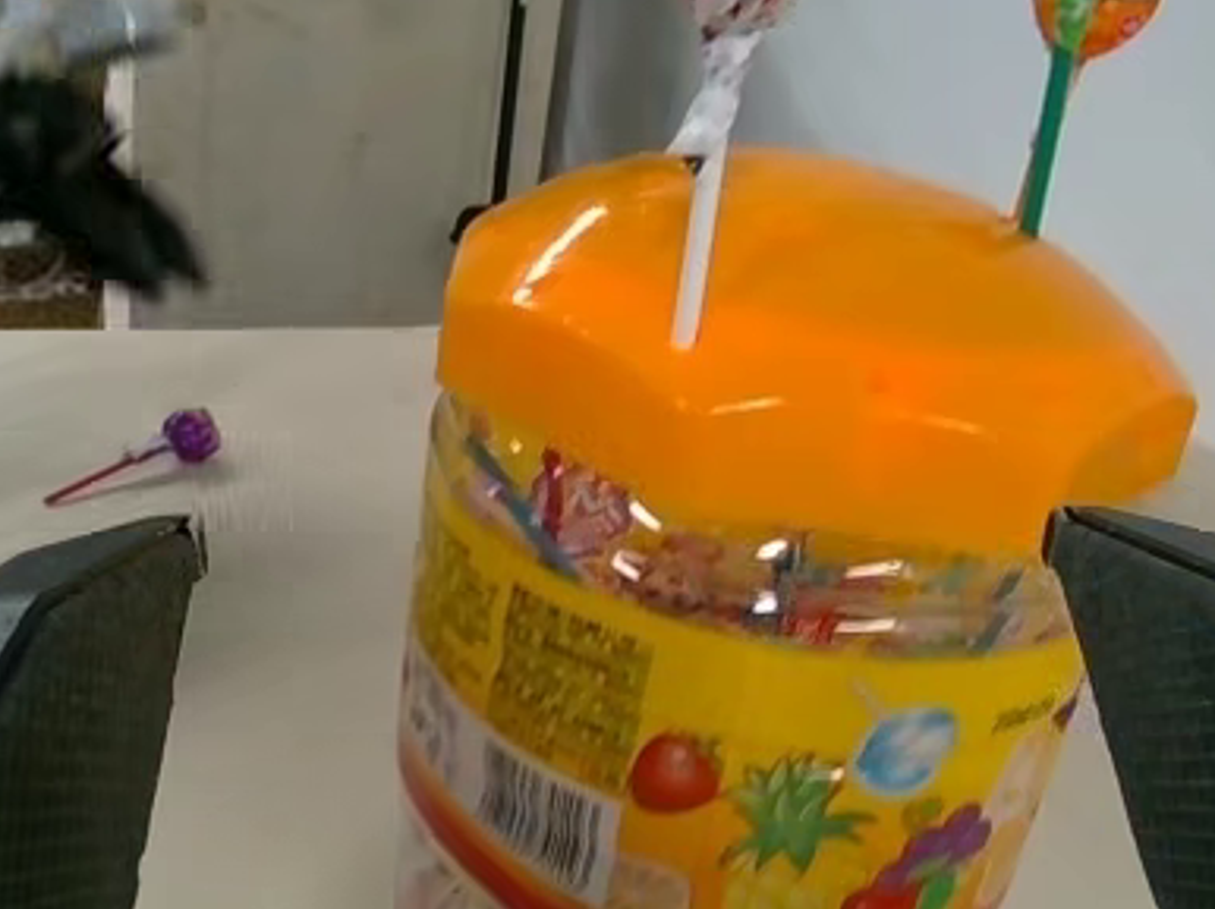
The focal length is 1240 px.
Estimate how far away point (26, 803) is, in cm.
6.9
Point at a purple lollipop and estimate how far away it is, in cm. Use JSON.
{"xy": [187, 435], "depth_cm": 57.3}
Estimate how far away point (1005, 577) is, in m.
0.204
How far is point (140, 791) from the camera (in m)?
0.087
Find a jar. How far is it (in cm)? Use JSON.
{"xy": [738, 687], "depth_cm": 20.7}
